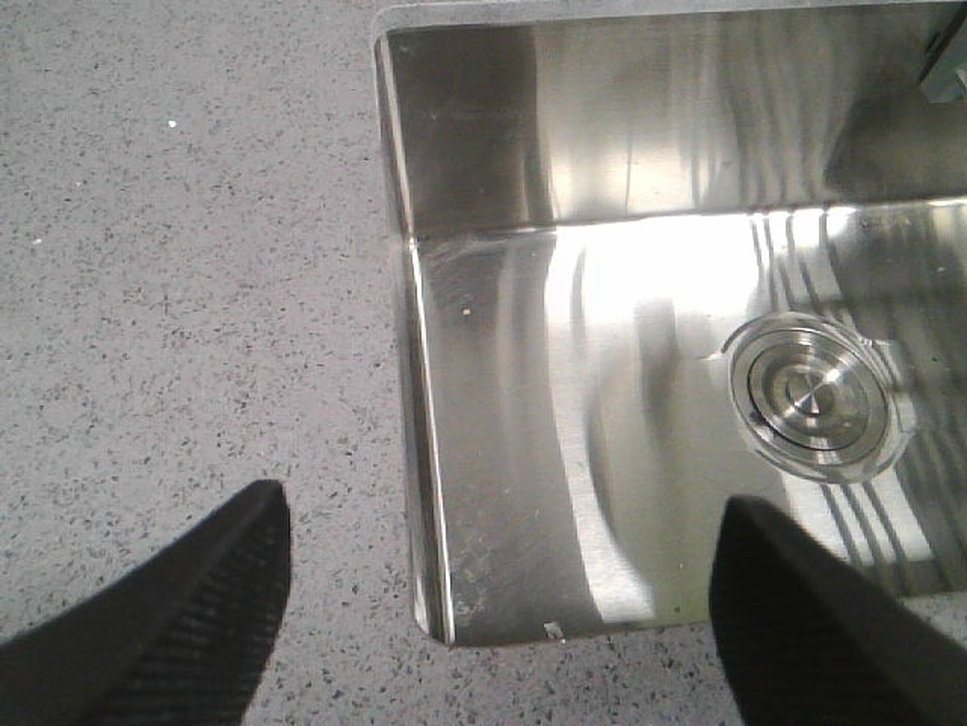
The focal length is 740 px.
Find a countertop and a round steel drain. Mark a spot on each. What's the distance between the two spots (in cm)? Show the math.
Countertop: pixel (198, 273), depth ≈ 32.2 cm
Round steel drain: pixel (816, 397), depth ≈ 53.6 cm
Difference across the image ≈ 37.4 cm
Depth difference = 53.6 − 32.2 = 21.4 cm
Total distance = √(difference across the image² + depth difference²) = √(37.4² + 21.4²) = 43.1 cm
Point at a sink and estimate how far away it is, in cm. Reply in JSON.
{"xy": [574, 484], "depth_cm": 47.8}
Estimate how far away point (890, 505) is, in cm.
50.0
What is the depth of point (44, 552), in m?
0.263
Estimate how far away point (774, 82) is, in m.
0.496
